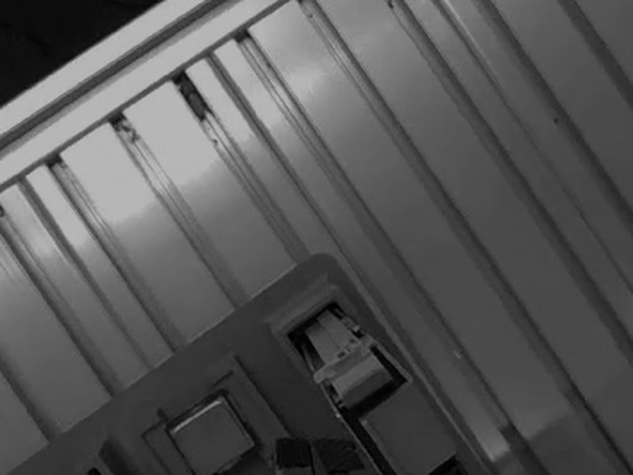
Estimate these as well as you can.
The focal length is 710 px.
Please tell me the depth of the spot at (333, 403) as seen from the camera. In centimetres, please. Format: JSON {"estimate_cm": 22.8}
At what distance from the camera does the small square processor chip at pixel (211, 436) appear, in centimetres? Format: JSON {"estimate_cm": 35.5}
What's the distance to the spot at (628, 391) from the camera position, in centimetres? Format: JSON {"estimate_cm": 40.1}
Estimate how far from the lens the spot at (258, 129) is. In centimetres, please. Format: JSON {"estimate_cm": 37.9}
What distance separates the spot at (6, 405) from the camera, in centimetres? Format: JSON {"estimate_cm": 36.4}
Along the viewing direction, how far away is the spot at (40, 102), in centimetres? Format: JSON {"estimate_cm": 36.2}
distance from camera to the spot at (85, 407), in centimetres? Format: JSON {"estimate_cm": 36.8}
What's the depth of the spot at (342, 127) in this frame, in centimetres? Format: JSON {"estimate_cm": 38.1}
